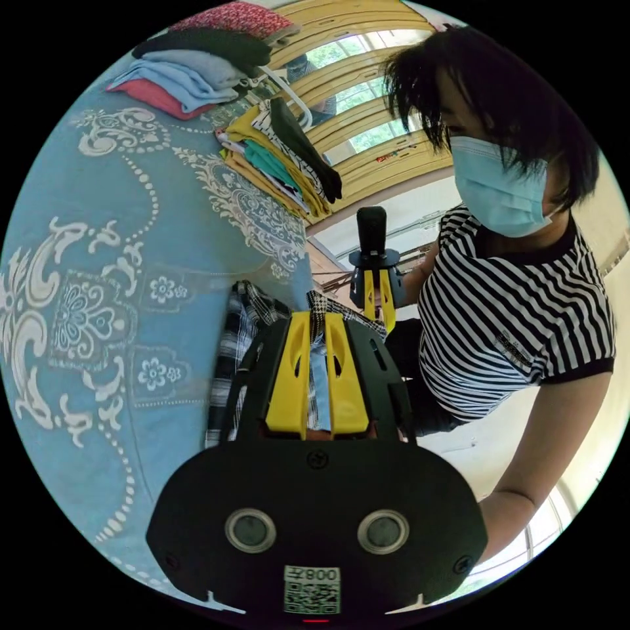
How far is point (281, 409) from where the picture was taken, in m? The camera is 0.068 metres from point (281, 409).
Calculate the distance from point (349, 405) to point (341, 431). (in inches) Best guess: 0.4 inches.
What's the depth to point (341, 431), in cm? The camera is 6.2 centimetres from point (341, 431).
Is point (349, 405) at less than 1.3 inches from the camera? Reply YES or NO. NO
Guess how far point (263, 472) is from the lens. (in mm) Maybe 43 millimetres.
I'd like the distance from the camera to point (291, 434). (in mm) Depth: 61 millimetres.
